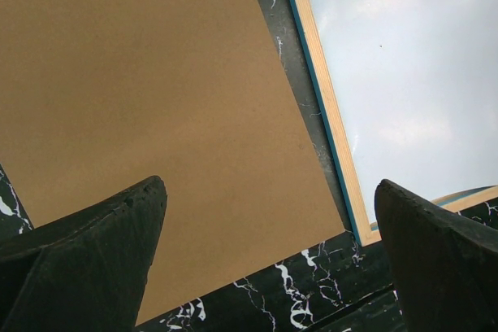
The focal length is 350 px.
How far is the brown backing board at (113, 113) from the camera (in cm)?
35.6
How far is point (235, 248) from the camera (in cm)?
39.5
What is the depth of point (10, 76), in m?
0.34
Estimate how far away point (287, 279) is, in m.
0.41
